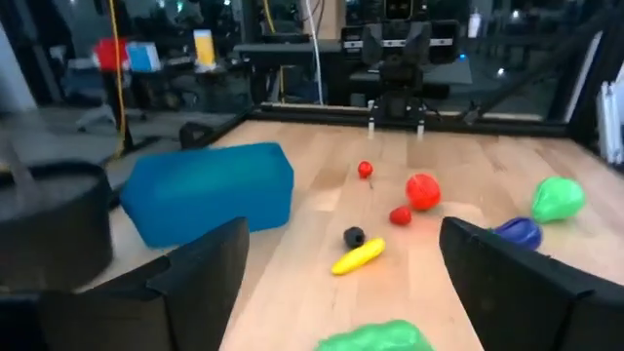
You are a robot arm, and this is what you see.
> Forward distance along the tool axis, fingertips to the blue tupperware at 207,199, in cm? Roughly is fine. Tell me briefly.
I'd say 22 cm.
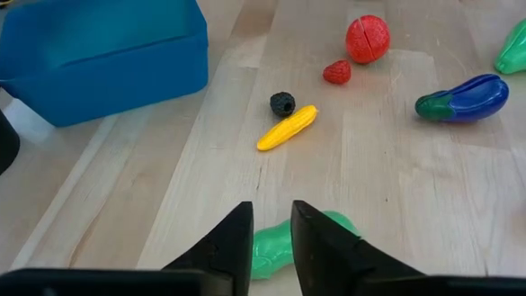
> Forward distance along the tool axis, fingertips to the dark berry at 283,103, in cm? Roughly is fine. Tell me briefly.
I'd say 17 cm.
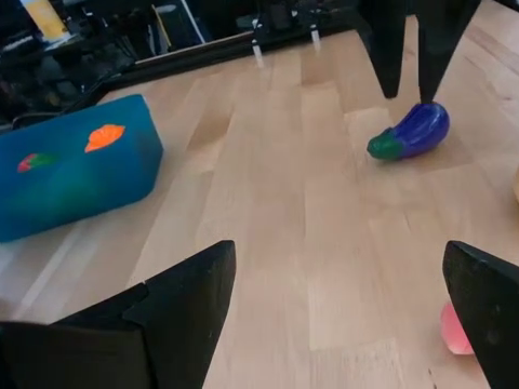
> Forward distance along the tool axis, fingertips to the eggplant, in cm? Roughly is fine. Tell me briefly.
I'd say 19 cm.
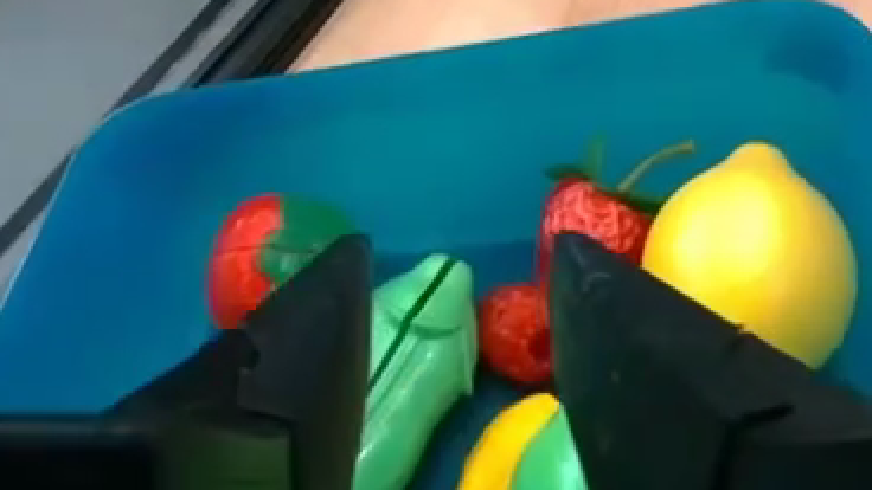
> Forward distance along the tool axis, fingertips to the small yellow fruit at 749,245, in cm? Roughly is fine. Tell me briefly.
I'd say 4 cm.
